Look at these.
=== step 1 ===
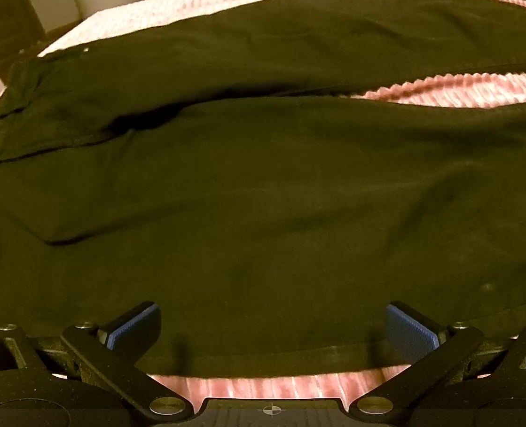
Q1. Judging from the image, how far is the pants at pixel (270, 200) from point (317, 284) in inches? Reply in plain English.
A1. That's roughly 2.7 in.

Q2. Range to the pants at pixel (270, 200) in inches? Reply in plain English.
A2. The pants at pixel (270, 200) sits about 9.3 in away.

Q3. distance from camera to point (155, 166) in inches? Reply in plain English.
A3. Estimated at 10.6 in.

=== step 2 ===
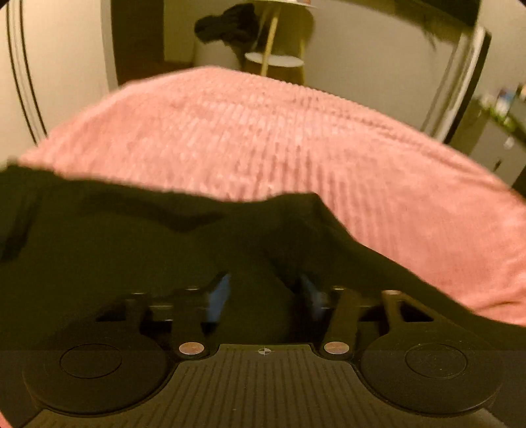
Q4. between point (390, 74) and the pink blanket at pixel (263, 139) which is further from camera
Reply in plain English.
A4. It's point (390, 74).

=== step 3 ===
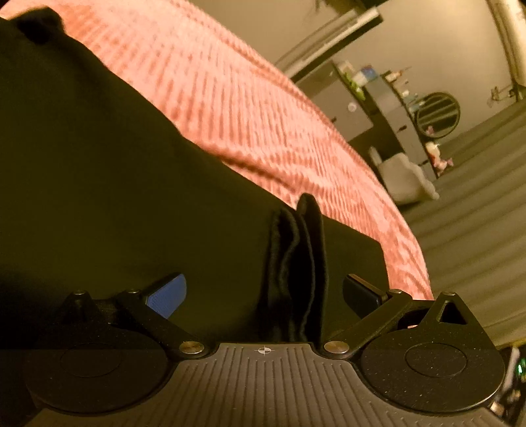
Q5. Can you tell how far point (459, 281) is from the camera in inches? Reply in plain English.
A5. 48.7 in.

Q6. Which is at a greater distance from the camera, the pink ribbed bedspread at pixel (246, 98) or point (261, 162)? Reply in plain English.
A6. The pink ribbed bedspread at pixel (246, 98).

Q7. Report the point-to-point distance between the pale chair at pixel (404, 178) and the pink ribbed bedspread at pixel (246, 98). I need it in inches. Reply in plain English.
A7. It's about 57.5 in.

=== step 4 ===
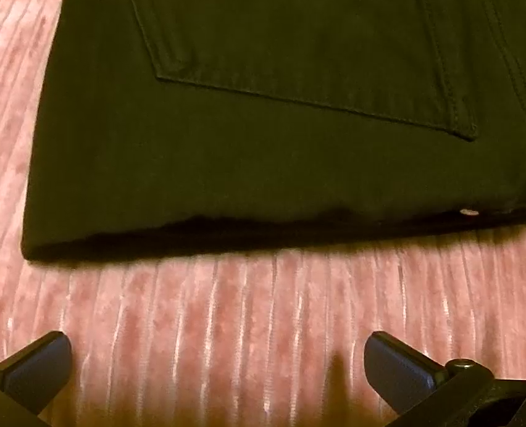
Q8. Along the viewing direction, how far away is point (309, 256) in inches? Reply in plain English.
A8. I'd say 7.9 in.

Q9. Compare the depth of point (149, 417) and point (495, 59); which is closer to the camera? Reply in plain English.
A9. Should be point (149, 417).

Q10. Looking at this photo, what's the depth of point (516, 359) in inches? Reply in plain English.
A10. Estimated at 7.8 in.

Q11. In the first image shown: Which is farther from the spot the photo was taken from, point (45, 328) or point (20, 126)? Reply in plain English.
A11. Point (20, 126) is deeper.

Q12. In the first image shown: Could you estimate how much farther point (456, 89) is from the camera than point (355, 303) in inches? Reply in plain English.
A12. Point (456, 89) sits 3.8 in further back.

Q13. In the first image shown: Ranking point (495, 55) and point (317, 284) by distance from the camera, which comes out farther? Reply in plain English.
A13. Point (495, 55) is deeper.

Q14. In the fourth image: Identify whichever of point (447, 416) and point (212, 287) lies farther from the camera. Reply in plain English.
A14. Point (212, 287) is further away.

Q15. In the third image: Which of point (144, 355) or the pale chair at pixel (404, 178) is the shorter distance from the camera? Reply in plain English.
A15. Point (144, 355), I think.

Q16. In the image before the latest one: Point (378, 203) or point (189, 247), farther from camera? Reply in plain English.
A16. That would be point (378, 203).

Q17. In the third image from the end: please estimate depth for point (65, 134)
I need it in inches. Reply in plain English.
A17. Its depth is about 11.2 in.

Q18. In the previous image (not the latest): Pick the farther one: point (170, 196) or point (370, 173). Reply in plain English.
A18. Point (370, 173).

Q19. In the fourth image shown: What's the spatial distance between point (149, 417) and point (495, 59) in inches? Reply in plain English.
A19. 9.1 in

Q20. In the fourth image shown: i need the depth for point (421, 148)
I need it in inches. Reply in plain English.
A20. 7.1 in.

